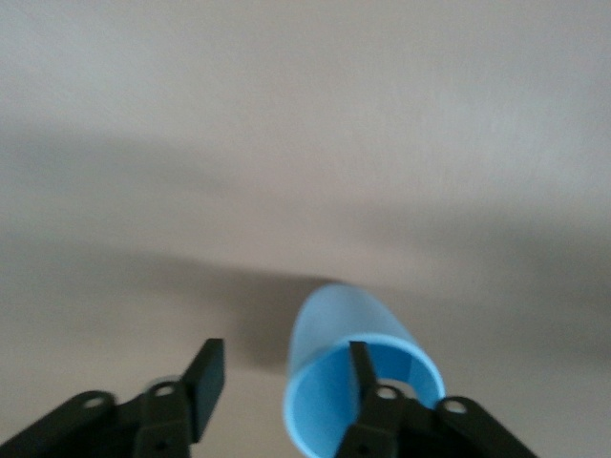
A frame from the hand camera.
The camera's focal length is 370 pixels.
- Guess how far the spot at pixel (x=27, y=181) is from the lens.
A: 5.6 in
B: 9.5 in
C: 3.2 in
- B: 9.5 in
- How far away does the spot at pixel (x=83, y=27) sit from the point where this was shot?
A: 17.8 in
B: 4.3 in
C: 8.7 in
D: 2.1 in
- C: 8.7 in
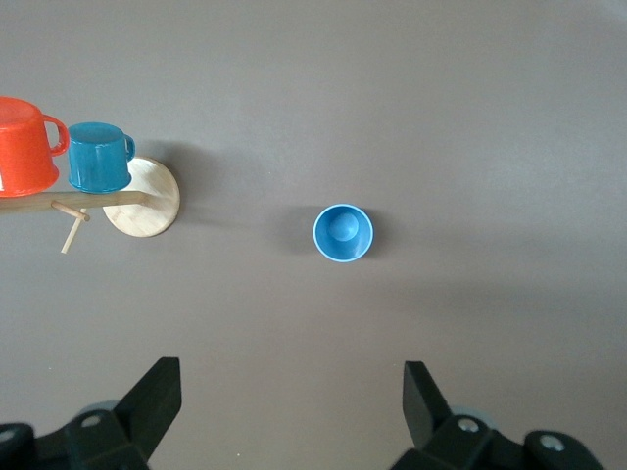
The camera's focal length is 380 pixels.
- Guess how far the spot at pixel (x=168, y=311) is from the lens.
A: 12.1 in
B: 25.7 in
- B: 25.7 in
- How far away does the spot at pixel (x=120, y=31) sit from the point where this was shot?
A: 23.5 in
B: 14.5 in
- A: 23.5 in
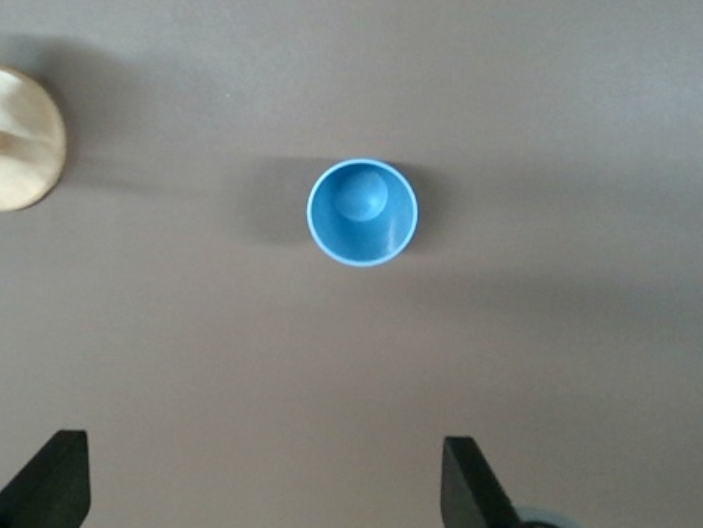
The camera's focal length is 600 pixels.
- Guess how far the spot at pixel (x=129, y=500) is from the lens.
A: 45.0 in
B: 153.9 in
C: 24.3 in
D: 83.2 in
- C: 24.3 in
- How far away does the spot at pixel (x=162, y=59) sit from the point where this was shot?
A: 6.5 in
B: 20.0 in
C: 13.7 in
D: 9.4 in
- B: 20.0 in
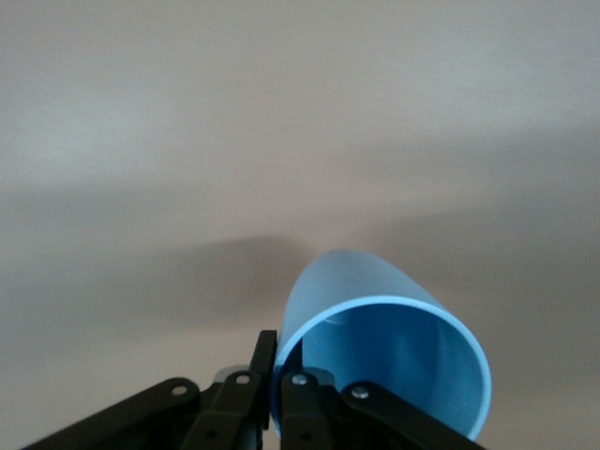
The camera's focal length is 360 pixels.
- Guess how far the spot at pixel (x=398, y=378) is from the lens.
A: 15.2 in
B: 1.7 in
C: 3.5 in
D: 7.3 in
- D: 7.3 in
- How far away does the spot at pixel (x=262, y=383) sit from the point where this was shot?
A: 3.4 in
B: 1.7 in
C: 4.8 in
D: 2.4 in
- C: 4.8 in
